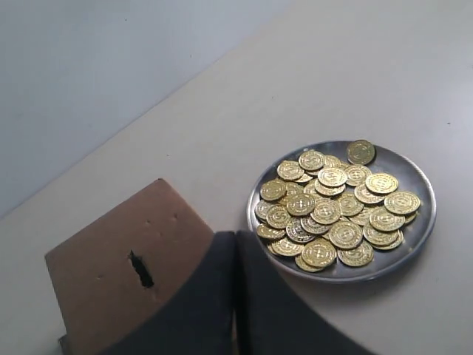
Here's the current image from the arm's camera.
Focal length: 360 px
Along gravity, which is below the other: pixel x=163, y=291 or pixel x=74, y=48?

pixel x=163, y=291

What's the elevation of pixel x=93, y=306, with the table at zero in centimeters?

roughly 10.8 cm

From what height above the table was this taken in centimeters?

roughly 34.2 cm

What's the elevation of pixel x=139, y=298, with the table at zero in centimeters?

roughly 10.8 cm

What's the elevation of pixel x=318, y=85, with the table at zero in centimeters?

roughly 0.0 cm

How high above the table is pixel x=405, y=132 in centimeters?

roughly 0.0 cm

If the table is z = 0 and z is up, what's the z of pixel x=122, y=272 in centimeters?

roughly 10.8 cm

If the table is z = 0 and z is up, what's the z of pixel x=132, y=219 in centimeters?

roughly 10.8 cm

